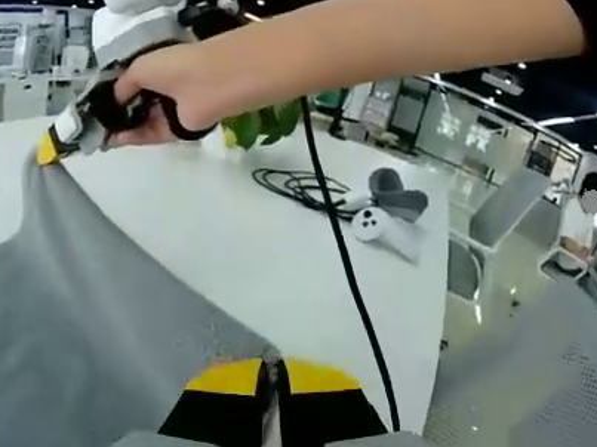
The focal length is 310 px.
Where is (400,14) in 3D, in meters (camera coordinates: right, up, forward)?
(0.051, 0.102, 0.123)

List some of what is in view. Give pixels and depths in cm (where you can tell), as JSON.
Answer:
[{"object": "grey towel", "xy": [15, 330]}, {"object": "controller", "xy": [384, 218], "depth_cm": 53.6}, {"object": "white bench", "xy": [222, 242], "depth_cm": 41.2}, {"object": "cable", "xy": [341, 242]}]

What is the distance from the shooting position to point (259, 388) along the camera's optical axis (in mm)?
87

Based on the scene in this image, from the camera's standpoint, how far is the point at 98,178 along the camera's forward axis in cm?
47.2

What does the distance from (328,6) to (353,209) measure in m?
0.509

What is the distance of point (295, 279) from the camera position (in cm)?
38.4

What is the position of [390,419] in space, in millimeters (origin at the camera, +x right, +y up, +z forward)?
(81, -169, 224)

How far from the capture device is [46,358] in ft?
0.534

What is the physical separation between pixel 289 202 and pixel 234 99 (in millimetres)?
446

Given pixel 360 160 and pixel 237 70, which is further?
pixel 360 160

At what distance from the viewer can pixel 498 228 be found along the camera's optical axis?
104.6 cm

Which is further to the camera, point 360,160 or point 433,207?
point 360,160

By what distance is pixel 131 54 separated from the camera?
174 mm

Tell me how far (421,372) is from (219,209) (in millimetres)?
379

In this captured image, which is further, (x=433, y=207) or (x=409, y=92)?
(x=409, y=92)

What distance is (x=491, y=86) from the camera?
4651 mm

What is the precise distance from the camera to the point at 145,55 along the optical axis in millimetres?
170

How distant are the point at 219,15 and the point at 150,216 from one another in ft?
5.024
